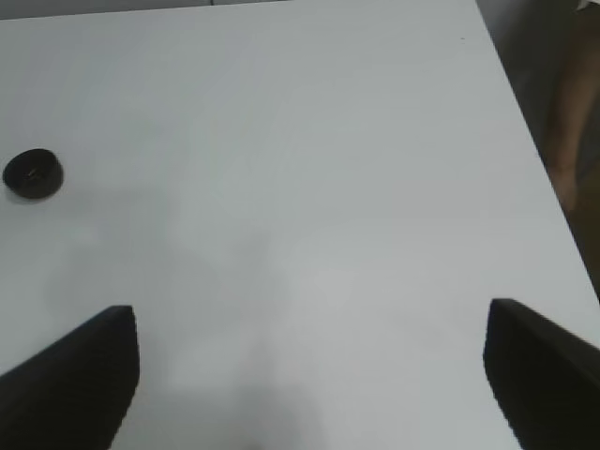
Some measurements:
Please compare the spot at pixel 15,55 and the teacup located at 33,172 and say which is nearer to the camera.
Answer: The teacup located at 33,172.
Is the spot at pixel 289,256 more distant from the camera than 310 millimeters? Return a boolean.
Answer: True
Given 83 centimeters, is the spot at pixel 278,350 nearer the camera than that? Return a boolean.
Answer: True
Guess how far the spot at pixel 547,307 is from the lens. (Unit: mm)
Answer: ~372 millimeters.
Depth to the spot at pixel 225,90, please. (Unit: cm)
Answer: ~50.4 centimeters.
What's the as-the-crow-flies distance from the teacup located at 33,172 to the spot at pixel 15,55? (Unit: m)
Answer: ~0.201 meters.
